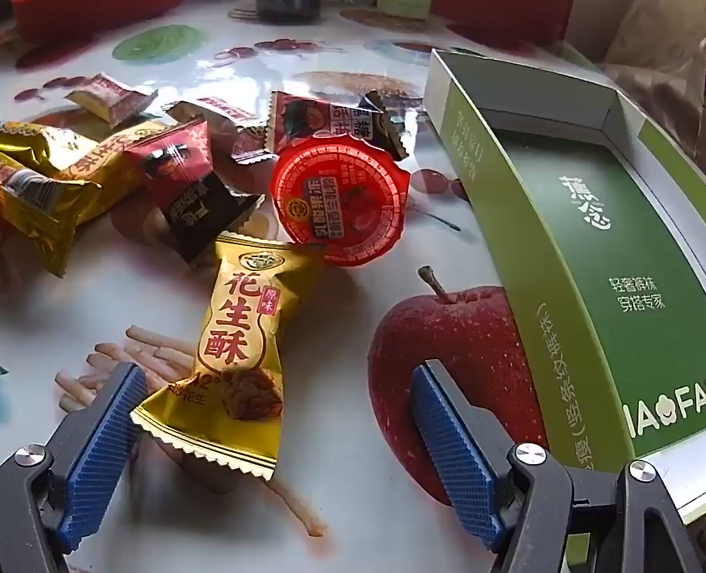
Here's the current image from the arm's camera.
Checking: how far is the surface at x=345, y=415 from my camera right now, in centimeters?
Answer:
Depth: 12 centimeters.
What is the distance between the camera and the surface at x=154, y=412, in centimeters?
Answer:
Roughly 10 centimeters from the viewpoint.
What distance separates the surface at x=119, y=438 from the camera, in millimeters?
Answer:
Roughly 87 millimeters from the viewpoint.
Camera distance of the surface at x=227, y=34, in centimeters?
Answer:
30 centimeters.
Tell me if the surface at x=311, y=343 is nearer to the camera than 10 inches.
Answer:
Yes
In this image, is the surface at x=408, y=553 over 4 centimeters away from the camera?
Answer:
Yes
